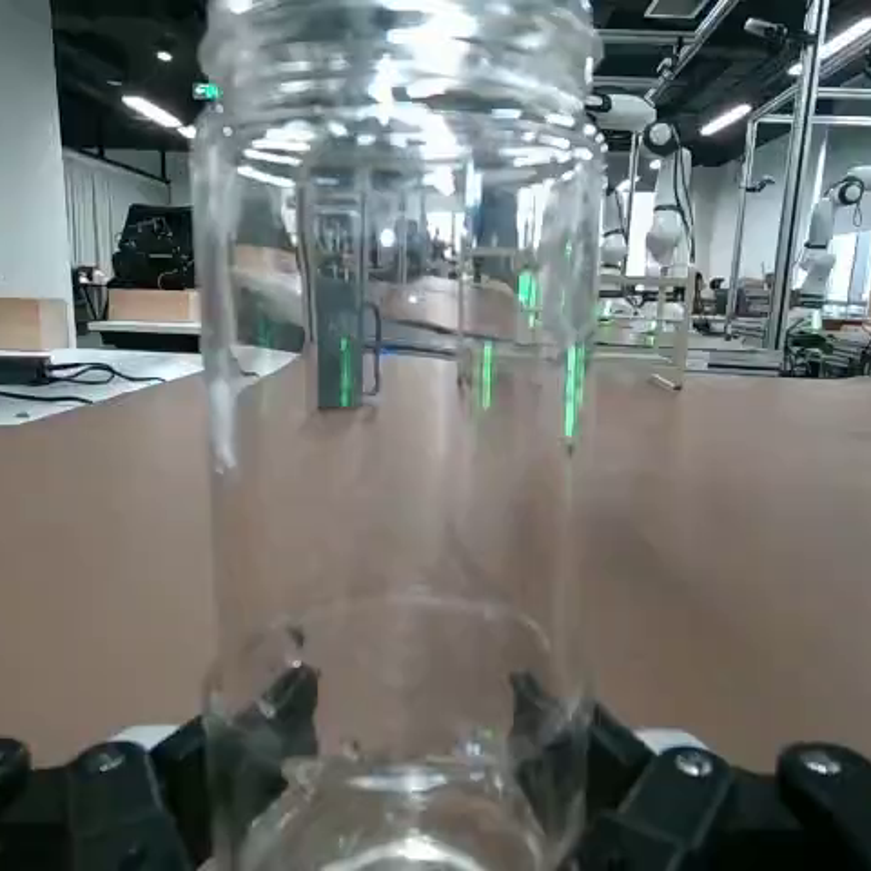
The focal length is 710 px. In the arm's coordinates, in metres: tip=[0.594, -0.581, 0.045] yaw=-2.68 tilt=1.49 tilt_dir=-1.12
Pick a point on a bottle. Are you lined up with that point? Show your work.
Bottle: pixel (394, 436)
Where the gripper would land, going straight down: (417, 861)
Error right in the image ≈ -0.001 m
Error up in the image ≈ -0.058 m (as if seen from straight overhead; perspective puts the point's pixel above the landing spot)
Image right, in the arm's axes = (cos(yaw), sin(yaw)) = (cos(-2.68), sin(-2.68)) = (-0.895, -0.445)
Image up, in the arm's axes = (-sin(yaw), cos(yaw)) = (0.445, -0.895)
Move = error right × image right + error up × image up = -0.001 × (-0.895, -0.445) + (-0.058) × (0.445, -0.895) = (-0.025, 0.052) m
Goal = tip + move = (0.594, -0.581) + (-0.025, 0.052) = (0.569, -0.529) m
Distance to move = √((-0.025)² + 0.052²) = 0.058 m
Lined up (within 0.02 m)? 0.058 ≥ 0.02, so no
